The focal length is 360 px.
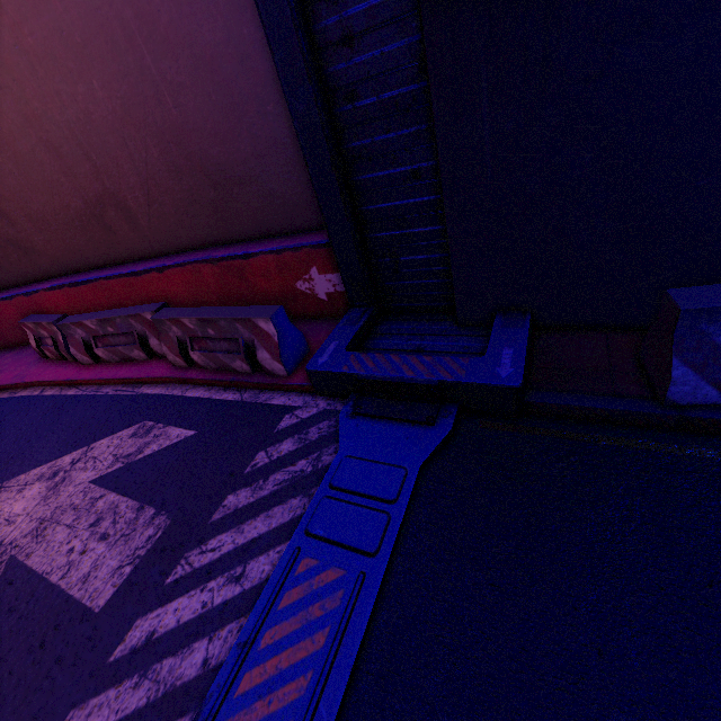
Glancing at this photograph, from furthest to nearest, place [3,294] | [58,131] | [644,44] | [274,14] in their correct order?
[3,294]
[58,131]
[274,14]
[644,44]

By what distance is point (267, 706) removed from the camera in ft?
7.48

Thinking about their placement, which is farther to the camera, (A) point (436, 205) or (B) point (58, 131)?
(B) point (58, 131)

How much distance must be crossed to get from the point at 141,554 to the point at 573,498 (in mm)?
3961

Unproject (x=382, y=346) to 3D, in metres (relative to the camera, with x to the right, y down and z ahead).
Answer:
(0.30, -0.19, 4.88)

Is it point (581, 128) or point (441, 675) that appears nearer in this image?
point (441, 675)

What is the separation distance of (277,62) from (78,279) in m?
6.42

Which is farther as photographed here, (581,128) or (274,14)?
(274,14)

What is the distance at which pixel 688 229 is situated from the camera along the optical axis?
3188 millimetres

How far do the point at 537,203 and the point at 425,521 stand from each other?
10.4 ft

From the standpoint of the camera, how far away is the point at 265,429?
4469 mm

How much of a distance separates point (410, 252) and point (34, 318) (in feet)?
26.2

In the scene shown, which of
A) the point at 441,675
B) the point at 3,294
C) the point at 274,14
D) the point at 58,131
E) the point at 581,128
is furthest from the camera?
the point at 3,294

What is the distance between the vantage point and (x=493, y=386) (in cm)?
347

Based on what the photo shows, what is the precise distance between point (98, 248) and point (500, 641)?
9163mm

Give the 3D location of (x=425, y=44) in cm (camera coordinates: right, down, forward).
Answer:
(56, -271, 310)

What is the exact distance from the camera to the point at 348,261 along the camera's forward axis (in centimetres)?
498

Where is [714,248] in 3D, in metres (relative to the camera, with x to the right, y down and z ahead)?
(3.15, -1.00, 3.20)

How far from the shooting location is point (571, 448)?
10.5ft

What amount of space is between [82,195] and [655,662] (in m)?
9.62

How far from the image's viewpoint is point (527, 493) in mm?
2992

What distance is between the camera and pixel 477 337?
450 cm

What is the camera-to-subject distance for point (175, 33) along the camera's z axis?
465cm
